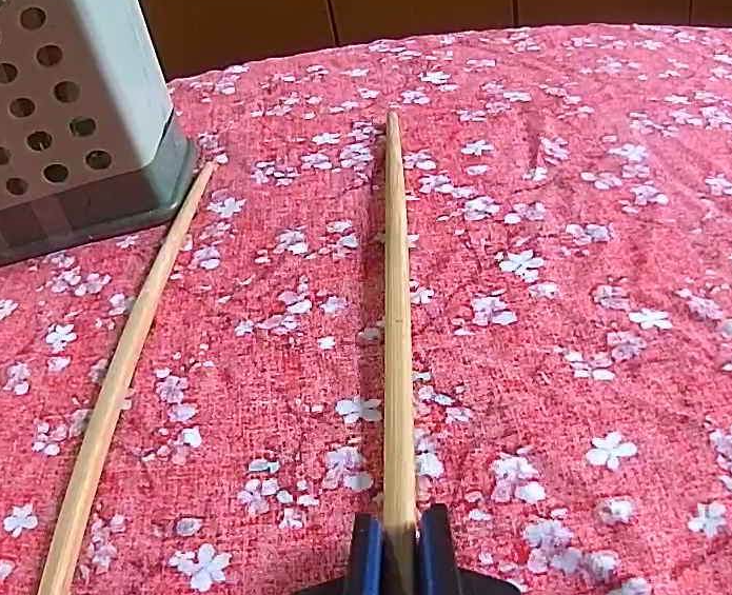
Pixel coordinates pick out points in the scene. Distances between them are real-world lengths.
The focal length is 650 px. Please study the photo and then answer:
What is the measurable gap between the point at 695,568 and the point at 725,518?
0.53 inches

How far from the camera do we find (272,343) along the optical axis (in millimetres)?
176

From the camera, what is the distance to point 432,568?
0.096m

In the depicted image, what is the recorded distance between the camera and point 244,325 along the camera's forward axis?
183 mm

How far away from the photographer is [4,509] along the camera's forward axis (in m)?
0.150

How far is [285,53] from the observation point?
1.326m

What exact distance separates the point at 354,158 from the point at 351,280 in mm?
68

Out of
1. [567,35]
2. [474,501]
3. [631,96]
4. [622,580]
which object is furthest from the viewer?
[567,35]

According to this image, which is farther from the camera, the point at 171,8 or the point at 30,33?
the point at 171,8

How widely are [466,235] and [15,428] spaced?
0.148 m

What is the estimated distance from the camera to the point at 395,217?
0.203 meters

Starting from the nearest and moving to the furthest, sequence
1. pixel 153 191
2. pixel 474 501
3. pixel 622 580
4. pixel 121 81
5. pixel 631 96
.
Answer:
pixel 622 580 < pixel 474 501 < pixel 121 81 < pixel 153 191 < pixel 631 96

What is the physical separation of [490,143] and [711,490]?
15.1 cm

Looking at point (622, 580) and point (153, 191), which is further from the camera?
point (153, 191)

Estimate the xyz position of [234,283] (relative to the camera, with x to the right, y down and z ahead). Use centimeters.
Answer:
(-4.1, -0.5, 19.9)

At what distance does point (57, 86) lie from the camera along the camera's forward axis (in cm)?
19.1

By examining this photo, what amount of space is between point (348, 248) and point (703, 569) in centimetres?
13.6

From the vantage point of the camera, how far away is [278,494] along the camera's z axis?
0.463 feet

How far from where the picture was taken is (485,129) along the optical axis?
0.796 ft

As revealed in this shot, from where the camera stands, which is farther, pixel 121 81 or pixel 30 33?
pixel 121 81

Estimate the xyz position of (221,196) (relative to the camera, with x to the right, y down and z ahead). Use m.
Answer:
(-0.054, -0.038, 0.237)

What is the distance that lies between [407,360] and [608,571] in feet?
0.230

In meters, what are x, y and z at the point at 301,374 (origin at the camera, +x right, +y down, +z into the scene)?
(-0.017, 0.020, 0.166)
